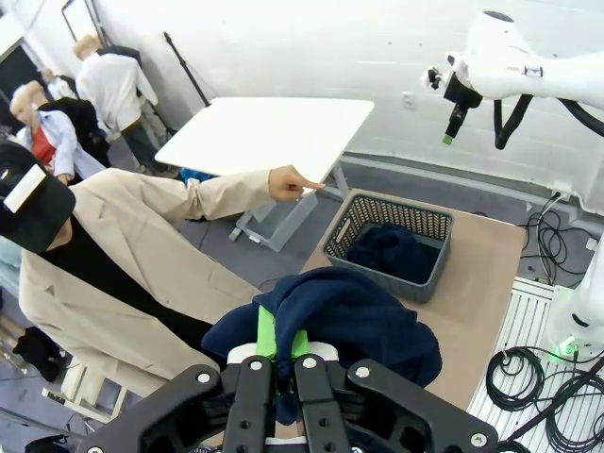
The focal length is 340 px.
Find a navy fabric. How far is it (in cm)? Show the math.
Pixel: (387, 249)
Endpoints: (358, 238), (430, 261)
Size in pixels = sqrt((430 - 358)**2 + (261 - 238)**2) = 76 px
True size ~ 20.2 cm
Depth = focal length * true size / size in pixels = 340 * 20.2 / 76 = 90.4 cm
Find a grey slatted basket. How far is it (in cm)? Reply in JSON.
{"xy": [365, 211], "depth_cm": 100.9}
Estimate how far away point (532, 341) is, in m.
0.775
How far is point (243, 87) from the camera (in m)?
2.426
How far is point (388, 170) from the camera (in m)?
2.320
